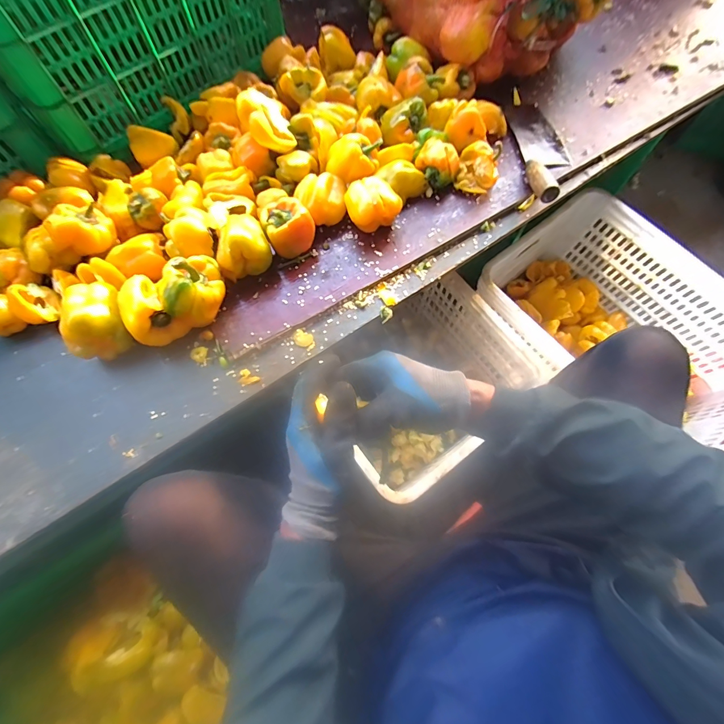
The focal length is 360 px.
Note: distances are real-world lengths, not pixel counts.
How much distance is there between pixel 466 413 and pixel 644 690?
8.04 inches

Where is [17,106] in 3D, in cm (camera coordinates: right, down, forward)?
(-52.9, -39.2, 55.2)

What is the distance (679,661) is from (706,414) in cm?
72.4

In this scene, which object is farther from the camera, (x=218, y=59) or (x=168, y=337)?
(x=218, y=59)

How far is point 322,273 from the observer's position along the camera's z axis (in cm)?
57.0

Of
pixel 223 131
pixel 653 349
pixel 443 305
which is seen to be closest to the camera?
pixel 653 349

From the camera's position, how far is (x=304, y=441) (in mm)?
355

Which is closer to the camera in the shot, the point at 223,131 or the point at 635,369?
the point at 635,369

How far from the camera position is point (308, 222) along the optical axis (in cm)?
54.0

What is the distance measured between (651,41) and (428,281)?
67.5 centimetres

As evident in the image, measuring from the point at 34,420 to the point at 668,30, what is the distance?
4.239ft

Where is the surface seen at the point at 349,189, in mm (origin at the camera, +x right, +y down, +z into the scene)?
(-19, -267, 557)

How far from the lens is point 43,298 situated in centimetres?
53.2

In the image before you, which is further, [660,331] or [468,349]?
[468,349]

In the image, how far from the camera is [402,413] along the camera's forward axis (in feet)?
1.100

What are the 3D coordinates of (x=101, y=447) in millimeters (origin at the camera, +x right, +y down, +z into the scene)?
(-342, 113, 473)

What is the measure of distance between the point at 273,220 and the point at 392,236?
191 millimetres

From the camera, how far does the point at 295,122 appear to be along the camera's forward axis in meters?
0.585

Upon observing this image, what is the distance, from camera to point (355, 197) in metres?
0.549

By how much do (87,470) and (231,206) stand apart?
42.5cm

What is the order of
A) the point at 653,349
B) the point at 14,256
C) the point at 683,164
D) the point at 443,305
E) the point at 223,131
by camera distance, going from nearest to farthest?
the point at 653,349, the point at 14,256, the point at 223,131, the point at 443,305, the point at 683,164

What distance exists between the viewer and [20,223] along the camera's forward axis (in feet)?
1.835

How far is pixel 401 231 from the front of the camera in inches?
23.39
